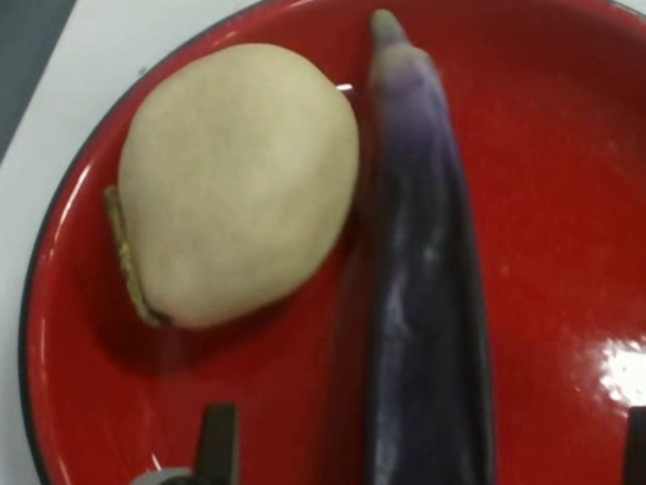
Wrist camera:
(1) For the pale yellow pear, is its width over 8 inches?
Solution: No
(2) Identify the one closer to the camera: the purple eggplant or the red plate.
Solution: The purple eggplant
